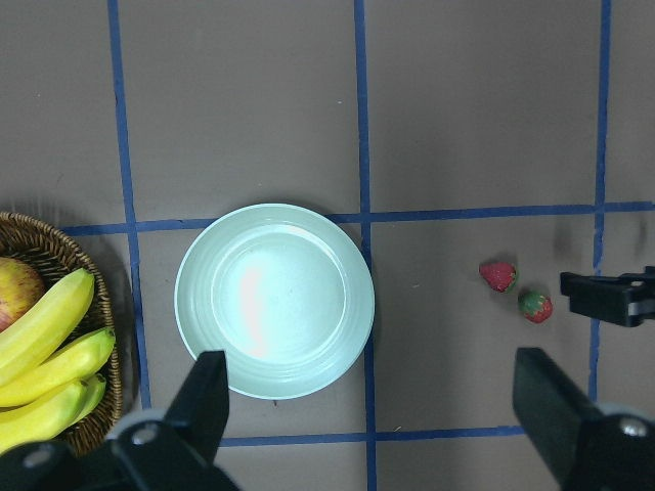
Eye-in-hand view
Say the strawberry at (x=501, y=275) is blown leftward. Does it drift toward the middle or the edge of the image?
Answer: the middle
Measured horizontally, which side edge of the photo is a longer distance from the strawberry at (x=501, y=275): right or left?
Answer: left
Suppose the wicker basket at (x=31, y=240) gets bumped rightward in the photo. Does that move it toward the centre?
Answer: yes
